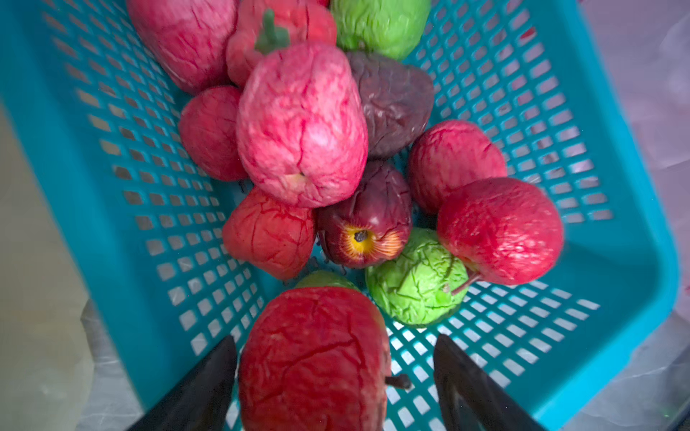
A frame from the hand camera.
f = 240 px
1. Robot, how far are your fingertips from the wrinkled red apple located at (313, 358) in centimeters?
1.4 centimetres
